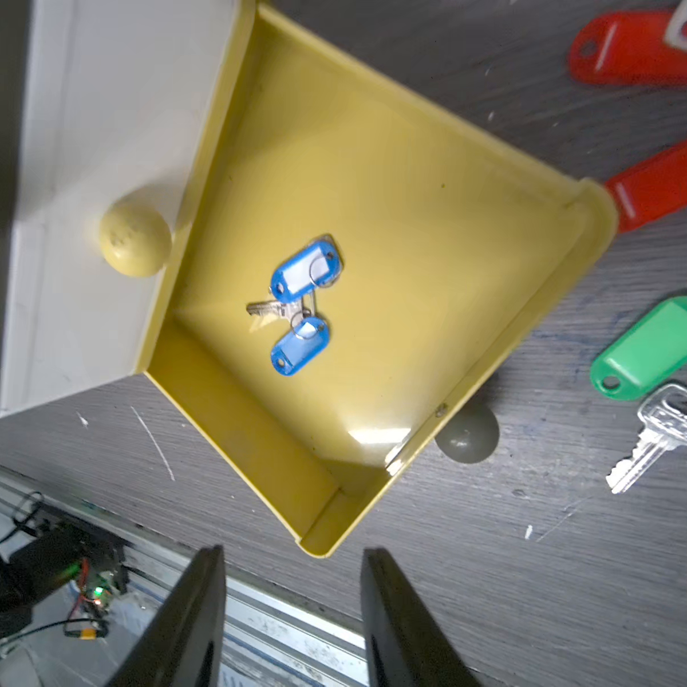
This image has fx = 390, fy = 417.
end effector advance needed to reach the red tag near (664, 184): 97 millimeters
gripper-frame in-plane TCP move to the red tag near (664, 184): right 139 millimeters / up 74 millimeters
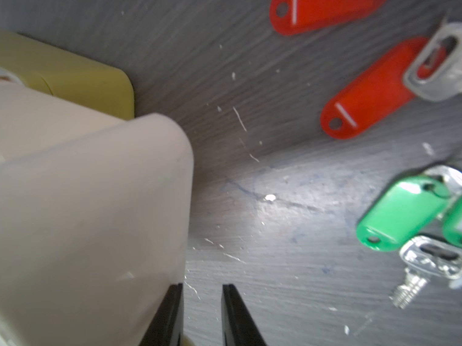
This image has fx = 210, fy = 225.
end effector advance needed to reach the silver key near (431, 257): 20 millimeters
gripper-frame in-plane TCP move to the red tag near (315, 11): right 48 millimeters / up 109 millimeters
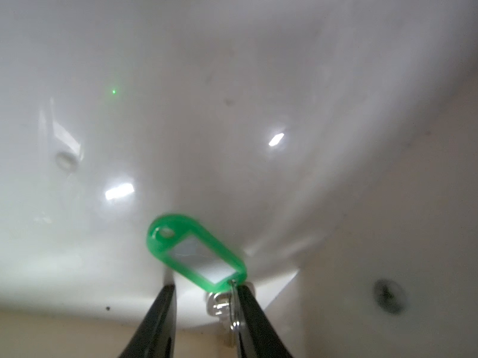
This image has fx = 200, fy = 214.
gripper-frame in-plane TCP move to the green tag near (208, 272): left 1 millimeter / up 15 millimeters
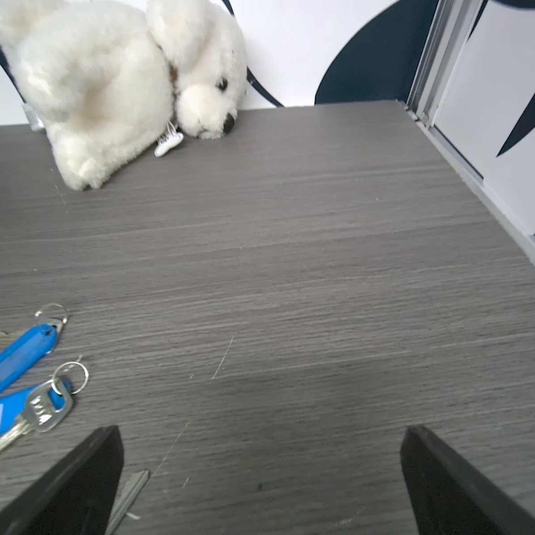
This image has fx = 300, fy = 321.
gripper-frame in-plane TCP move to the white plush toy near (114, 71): left 136 millimeters / up 115 millimeters
